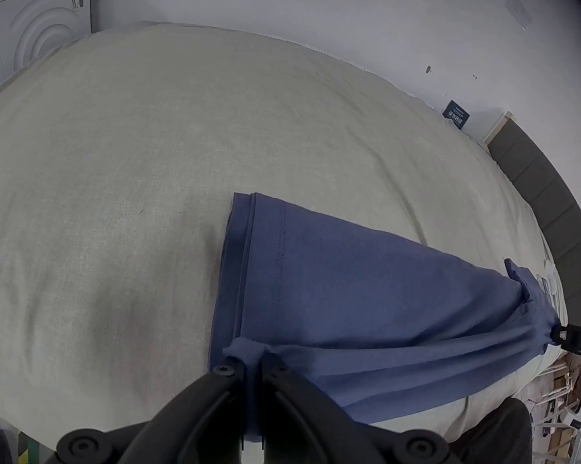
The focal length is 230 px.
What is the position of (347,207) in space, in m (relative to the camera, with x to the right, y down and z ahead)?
(0.051, -0.022, 0.200)

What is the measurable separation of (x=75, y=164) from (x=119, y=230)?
3.73 inches

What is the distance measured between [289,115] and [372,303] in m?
0.227

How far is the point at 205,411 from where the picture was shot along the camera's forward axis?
52mm

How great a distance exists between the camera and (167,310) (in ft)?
0.355

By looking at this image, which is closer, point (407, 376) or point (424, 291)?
point (407, 376)

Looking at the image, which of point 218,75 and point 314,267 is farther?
point 218,75

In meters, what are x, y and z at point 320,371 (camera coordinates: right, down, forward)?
(0.020, 0.081, 0.118)

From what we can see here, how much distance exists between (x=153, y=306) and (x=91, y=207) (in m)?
0.091

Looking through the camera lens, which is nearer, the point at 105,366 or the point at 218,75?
the point at 105,366

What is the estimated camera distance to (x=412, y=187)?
27.0 cm

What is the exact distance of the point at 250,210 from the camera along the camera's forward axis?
151 mm

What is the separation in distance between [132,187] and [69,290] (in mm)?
87

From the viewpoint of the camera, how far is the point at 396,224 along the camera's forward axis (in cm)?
21.5

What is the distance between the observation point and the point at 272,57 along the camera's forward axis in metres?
0.420

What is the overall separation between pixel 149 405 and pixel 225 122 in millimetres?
245

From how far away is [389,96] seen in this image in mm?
554

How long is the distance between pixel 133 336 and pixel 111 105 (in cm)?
25.8

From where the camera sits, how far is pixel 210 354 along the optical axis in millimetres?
103

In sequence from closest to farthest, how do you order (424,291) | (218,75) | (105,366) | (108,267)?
(105,366)
(108,267)
(424,291)
(218,75)

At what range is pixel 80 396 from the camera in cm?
6.3

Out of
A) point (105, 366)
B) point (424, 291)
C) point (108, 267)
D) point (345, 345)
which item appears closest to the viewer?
point (105, 366)

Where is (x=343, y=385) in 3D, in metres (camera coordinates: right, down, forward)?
(0.037, 0.094, 0.120)
